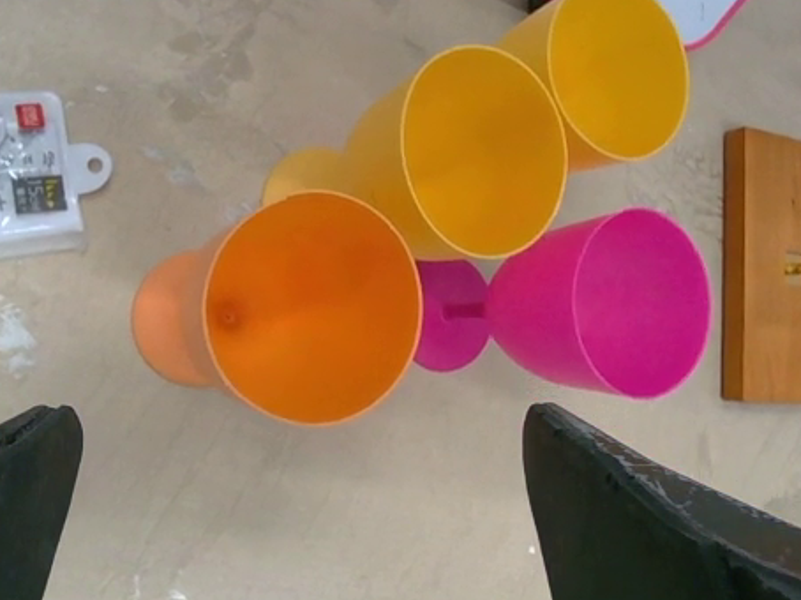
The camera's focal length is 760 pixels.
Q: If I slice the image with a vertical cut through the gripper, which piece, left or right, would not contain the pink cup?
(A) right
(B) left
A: B
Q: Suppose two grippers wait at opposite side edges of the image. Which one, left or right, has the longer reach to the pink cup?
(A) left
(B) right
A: A
